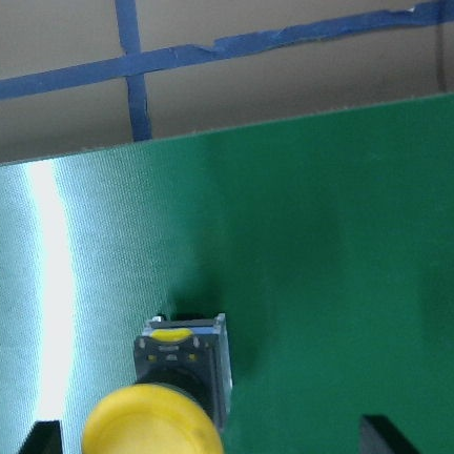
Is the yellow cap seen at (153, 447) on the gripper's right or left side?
left
